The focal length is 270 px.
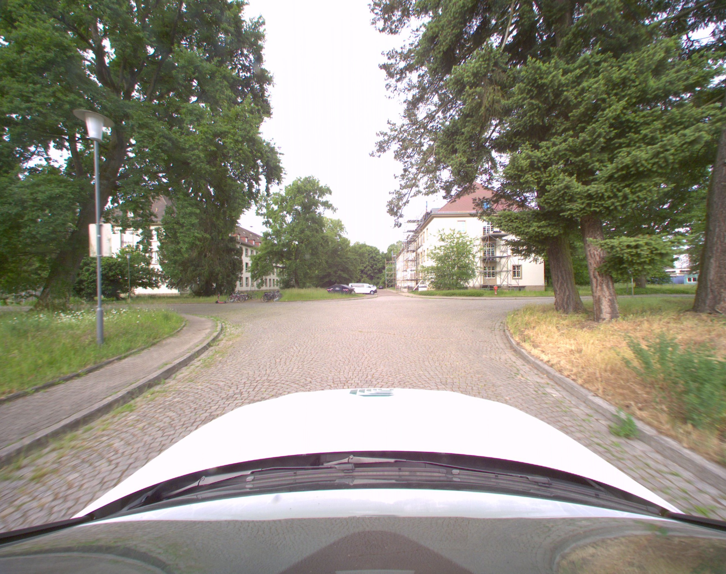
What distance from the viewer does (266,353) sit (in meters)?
6.39

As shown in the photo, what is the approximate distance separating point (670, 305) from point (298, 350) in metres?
10.6

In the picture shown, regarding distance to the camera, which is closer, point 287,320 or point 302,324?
point 302,324

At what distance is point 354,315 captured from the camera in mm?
13882

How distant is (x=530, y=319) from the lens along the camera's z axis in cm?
835

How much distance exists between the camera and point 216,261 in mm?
33876

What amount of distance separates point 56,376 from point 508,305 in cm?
2032

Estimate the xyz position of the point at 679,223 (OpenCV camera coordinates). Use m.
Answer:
(12.42, -2.42, 10.82)

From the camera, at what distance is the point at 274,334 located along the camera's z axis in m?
8.70

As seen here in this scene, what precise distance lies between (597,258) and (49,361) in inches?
485

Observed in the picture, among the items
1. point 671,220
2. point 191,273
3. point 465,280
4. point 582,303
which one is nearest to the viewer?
point 582,303

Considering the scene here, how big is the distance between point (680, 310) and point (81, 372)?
14.2 metres

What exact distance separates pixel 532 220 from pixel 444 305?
465 inches

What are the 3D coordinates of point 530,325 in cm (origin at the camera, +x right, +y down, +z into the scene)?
(460, 113, 770)

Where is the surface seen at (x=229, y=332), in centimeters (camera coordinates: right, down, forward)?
(-519, 174, 1018)

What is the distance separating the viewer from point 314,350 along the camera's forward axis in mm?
6374

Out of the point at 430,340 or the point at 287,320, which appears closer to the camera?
the point at 430,340

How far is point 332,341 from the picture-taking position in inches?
290

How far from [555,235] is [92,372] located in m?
11.0

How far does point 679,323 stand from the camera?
19.8ft

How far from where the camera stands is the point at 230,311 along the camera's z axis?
18.9 m

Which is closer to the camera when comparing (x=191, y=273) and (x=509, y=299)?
(x=509, y=299)

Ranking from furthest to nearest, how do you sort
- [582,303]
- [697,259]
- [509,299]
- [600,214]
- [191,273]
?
[191,273], [509,299], [582,303], [697,259], [600,214]
